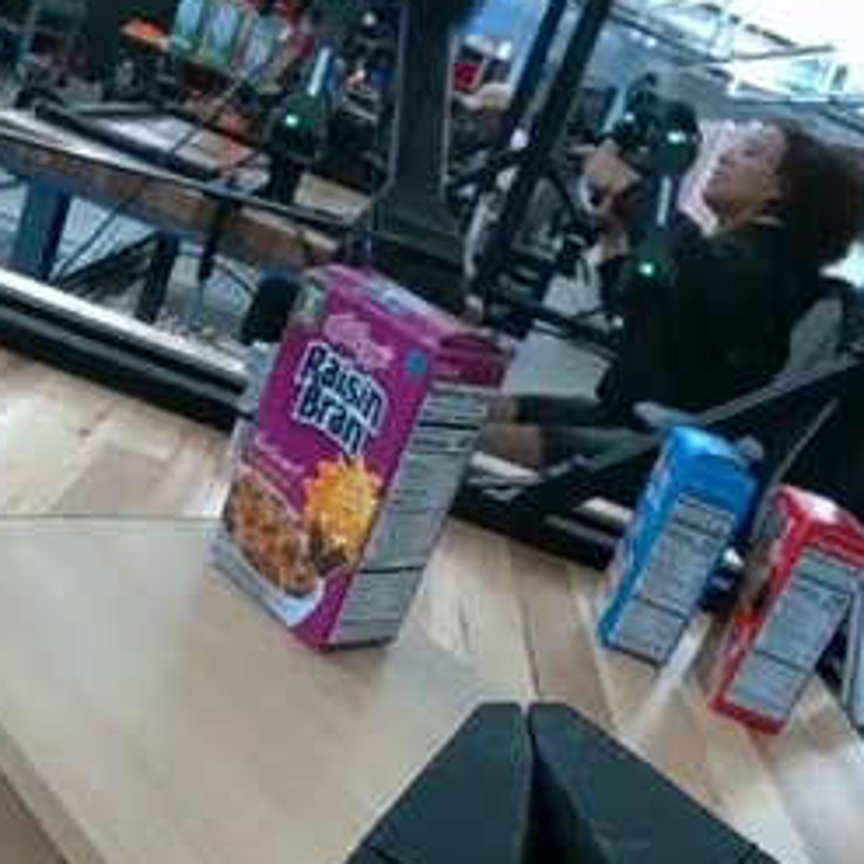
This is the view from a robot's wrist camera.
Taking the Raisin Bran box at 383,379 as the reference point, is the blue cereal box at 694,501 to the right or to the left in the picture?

right

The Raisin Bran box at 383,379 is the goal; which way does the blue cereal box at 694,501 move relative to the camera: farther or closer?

closer

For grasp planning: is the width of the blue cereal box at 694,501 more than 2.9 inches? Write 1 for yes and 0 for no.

0

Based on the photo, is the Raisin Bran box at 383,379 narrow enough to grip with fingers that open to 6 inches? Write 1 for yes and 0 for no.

1

